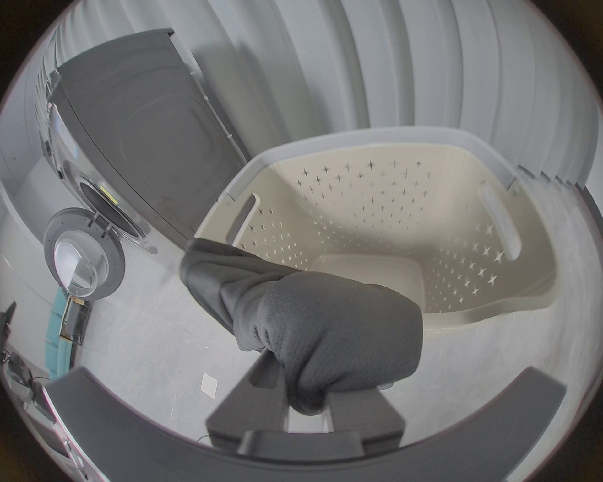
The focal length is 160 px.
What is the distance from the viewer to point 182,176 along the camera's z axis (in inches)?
13.47

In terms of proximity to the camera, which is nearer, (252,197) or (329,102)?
(252,197)

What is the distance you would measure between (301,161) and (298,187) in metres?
0.061

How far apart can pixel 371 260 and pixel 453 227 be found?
9.88 inches

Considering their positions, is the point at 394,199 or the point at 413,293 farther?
the point at 413,293

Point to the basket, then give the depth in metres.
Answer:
(377,137), 0.215 metres

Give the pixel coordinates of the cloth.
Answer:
(326, 320)

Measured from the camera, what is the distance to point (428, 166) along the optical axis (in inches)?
8.28

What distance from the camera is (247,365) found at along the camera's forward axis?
389mm

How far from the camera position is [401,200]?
28.0cm

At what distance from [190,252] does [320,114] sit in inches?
27.03

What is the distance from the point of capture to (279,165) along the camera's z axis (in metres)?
0.293

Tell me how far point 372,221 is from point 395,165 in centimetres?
14.5

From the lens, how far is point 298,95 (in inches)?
19.34

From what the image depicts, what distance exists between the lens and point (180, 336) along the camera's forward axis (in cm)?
51.5

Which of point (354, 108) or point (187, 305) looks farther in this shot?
point (187, 305)

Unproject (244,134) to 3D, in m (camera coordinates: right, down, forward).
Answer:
(-0.246, -0.453, 0.596)

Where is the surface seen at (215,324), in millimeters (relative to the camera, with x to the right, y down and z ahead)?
(-313, 303, 505)

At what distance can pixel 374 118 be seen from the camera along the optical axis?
515 mm
